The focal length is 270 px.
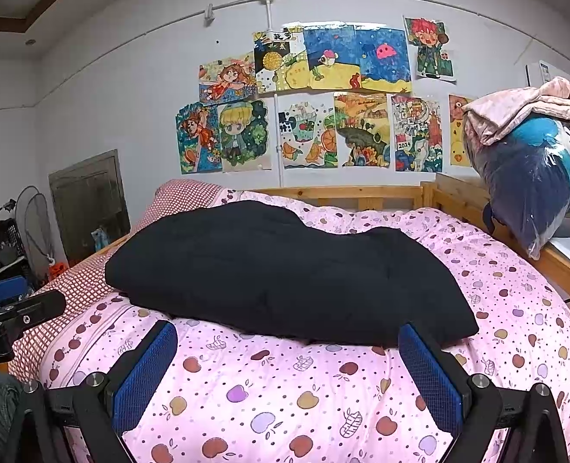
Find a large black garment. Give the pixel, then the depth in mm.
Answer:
[284,271], 277 mm

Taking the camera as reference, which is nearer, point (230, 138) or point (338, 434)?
point (338, 434)

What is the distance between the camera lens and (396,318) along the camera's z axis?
239mm

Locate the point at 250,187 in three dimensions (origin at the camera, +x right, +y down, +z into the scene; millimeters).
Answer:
(-171, -221, 1307)

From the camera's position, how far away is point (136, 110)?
126.1 centimetres

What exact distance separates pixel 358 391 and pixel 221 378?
124 millimetres

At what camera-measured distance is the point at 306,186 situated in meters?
1.26

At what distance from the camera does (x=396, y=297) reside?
248 millimetres

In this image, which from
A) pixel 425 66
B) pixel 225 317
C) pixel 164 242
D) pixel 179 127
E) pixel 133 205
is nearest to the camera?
pixel 225 317

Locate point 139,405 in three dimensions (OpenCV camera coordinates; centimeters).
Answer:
(-4.9, 5.7, 6.5)

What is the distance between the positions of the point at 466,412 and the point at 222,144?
1358mm

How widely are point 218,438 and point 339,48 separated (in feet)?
4.54

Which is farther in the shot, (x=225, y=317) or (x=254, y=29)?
(x=254, y=29)

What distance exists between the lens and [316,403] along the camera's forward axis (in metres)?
0.19

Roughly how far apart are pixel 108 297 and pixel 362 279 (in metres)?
0.35

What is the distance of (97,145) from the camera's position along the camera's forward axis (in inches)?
54.00

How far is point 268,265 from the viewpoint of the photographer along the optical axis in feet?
0.93

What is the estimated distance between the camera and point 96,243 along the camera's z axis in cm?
158.9
